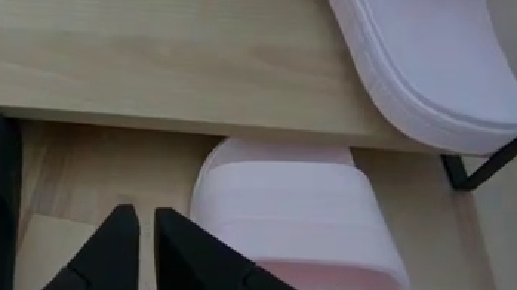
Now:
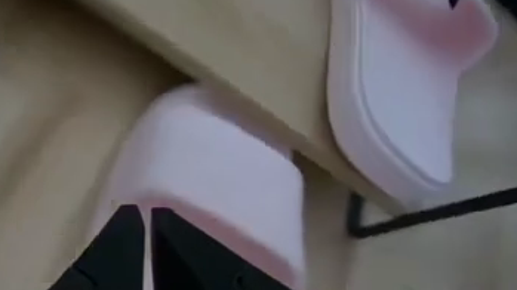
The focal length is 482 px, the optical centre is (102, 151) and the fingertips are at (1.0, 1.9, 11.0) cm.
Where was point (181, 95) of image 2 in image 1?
[218, 152]
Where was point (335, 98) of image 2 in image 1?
[371, 84]
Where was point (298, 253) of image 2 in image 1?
[387, 253]
